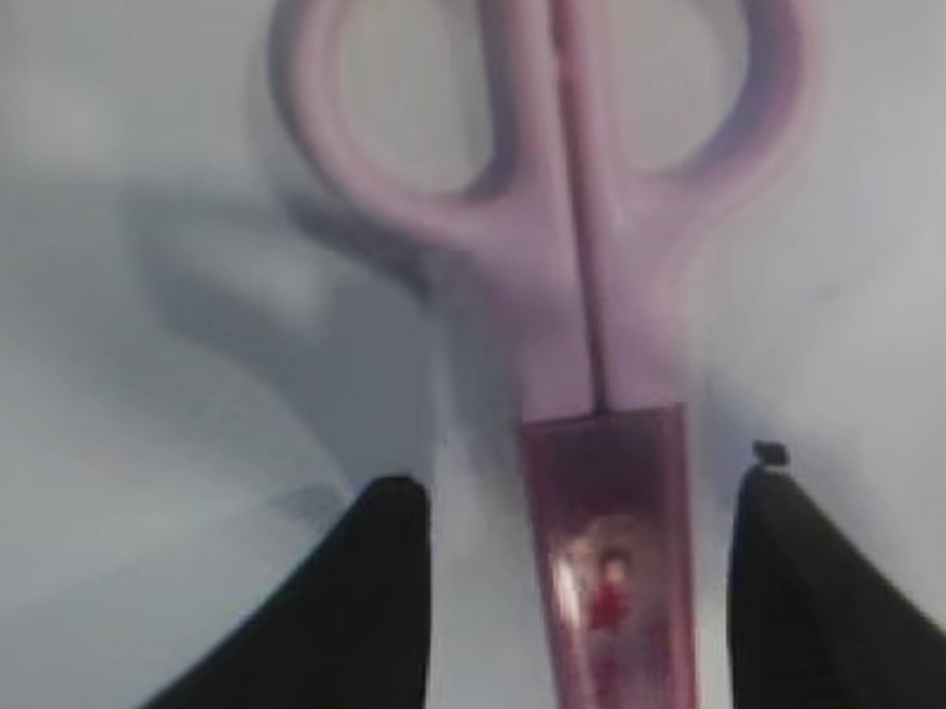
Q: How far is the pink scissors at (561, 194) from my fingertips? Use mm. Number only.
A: 38
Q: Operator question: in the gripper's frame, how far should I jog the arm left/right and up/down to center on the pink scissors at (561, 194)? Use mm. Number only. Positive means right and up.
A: -2, 36
